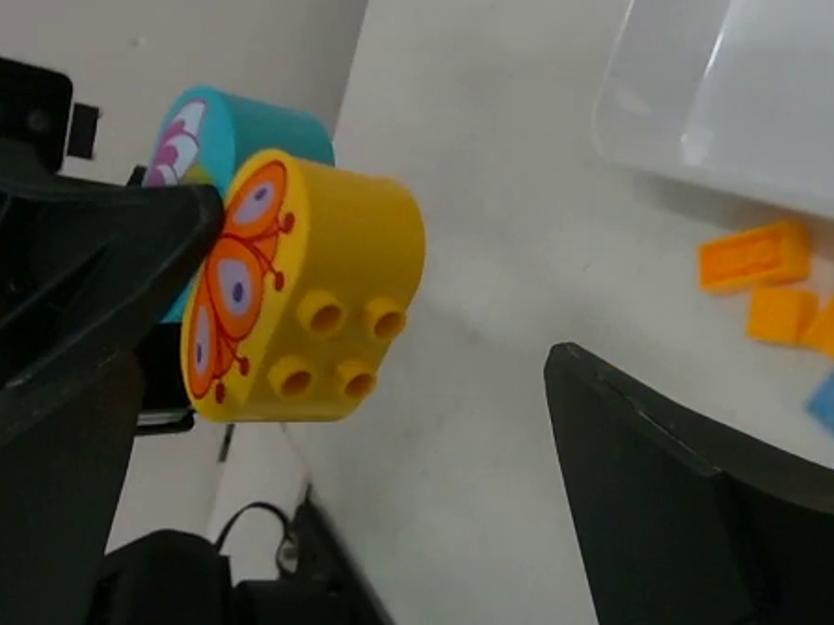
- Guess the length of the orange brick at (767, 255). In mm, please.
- 32 mm end to end.
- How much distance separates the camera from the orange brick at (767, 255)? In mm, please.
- Looks like 219 mm.
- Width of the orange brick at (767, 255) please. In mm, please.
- About 17 mm across.
